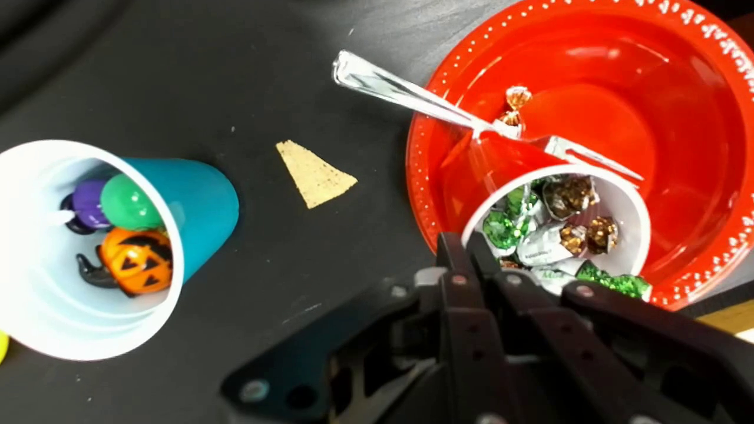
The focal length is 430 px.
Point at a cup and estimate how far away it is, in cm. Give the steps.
Location: (74, 320)
Edge pixels: (119, 157), (119, 354)
Span in pixels = 354 - 157 = 197 px
Actual span ≈ 9.0 cm
Depth = focal length · actual span / span in pixels = 430 · 9.0 / 197 = 19.6 cm
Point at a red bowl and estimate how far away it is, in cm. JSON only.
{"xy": [634, 69], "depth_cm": 24.8}
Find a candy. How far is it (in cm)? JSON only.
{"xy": [556, 242], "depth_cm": 18.6}
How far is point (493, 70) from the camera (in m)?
0.25
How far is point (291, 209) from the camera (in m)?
0.31
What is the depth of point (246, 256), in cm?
31.6
